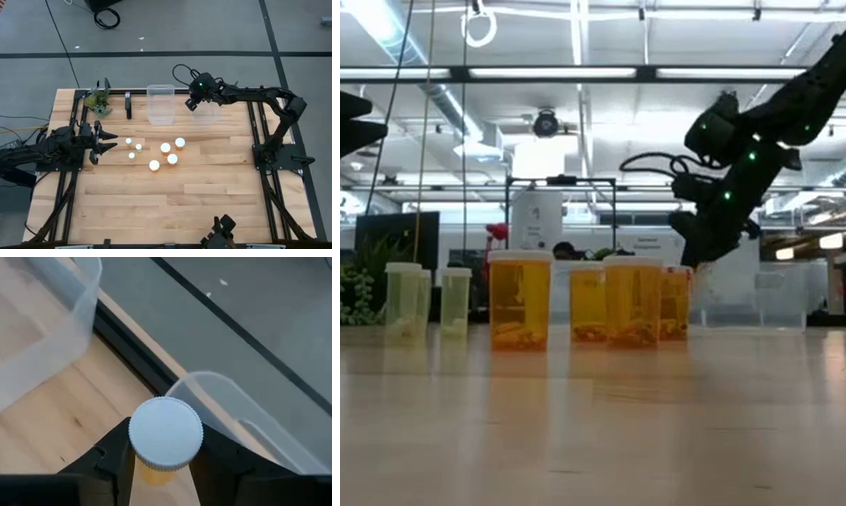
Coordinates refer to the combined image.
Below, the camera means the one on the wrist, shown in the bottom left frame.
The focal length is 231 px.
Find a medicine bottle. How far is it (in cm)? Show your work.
Pixel: (165, 434)
Edge pixels: (138, 406), (192, 459)
Span in the image = √((192 - 138)² + (459 - 406)²) = 76 px
Physical span ≈ 2.5 cm
Distance = focal length · physical span / span in the image = 231 · 2.5 / 76 = 7.6 cm
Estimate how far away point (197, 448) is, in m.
0.08
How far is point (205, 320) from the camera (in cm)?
134.3
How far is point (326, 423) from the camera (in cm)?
120.4
